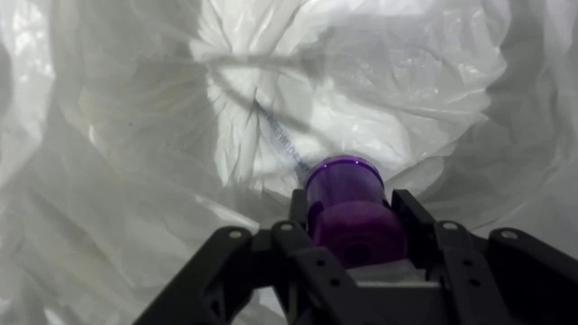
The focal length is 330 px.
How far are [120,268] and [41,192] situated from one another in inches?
3.17

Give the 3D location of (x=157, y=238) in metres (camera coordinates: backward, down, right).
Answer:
(-0.252, 0.056, -0.101)

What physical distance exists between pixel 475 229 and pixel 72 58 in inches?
10.91

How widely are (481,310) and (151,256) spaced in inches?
9.39

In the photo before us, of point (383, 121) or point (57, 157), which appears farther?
point (57, 157)

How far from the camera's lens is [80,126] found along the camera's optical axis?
0.21 meters

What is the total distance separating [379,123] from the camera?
203 millimetres

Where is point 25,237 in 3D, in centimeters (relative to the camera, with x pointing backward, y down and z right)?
(-25.7, 5.6, -20.5)

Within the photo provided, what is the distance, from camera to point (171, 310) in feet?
0.28

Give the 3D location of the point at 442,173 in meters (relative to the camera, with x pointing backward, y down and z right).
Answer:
(-0.214, 0.006, 0.098)

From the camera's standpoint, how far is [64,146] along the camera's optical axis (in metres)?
0.22

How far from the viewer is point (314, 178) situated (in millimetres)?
182

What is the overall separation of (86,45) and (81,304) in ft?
0.73

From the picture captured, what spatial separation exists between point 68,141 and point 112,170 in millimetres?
32

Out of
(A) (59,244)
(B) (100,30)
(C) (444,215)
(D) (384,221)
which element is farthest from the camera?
(A) (59,244)

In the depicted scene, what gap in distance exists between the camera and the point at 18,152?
0.22 metres

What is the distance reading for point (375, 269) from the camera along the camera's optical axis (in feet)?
0.48

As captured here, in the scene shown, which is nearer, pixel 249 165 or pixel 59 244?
pixel 249 165

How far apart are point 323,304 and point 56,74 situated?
0.21 meters

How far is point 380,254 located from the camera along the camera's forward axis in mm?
143

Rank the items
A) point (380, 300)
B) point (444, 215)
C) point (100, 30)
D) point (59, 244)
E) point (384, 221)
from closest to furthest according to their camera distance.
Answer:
point (380, 300), point (384, 221), point (100, 30), point (444, 215), point (59, 244)

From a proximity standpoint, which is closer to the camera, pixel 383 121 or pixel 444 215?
pixel 383 121

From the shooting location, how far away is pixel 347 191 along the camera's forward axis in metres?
0.16
